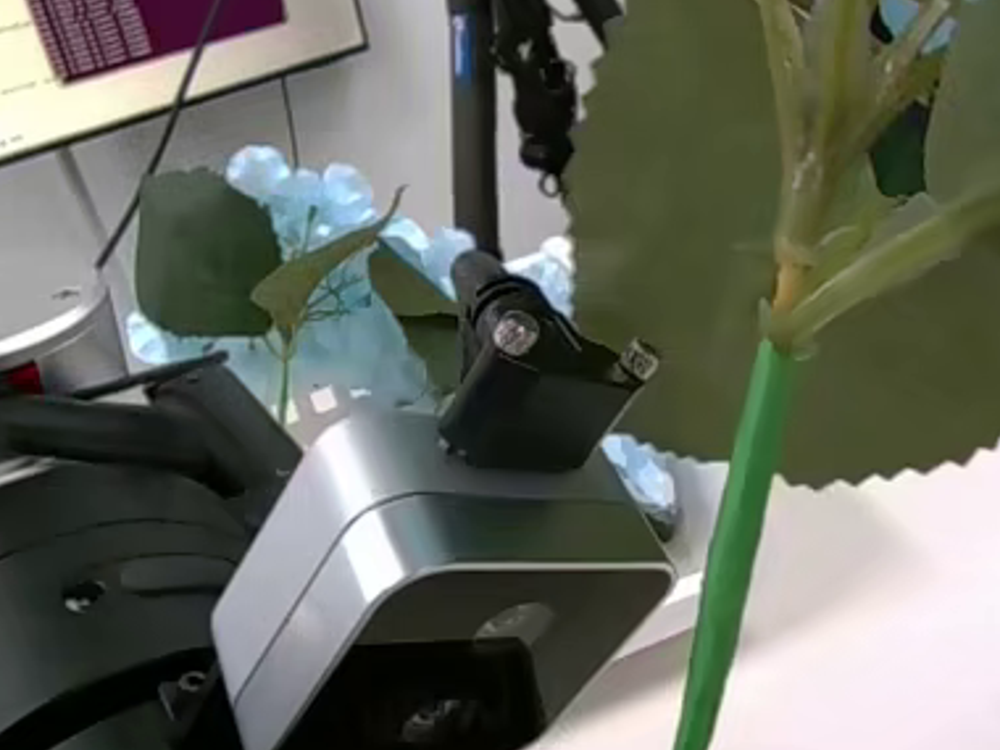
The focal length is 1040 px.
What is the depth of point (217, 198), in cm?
56.3
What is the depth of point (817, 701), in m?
0.48
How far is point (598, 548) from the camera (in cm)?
12.0
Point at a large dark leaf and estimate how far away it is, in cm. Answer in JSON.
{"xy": [201, 253], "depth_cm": 56.1}
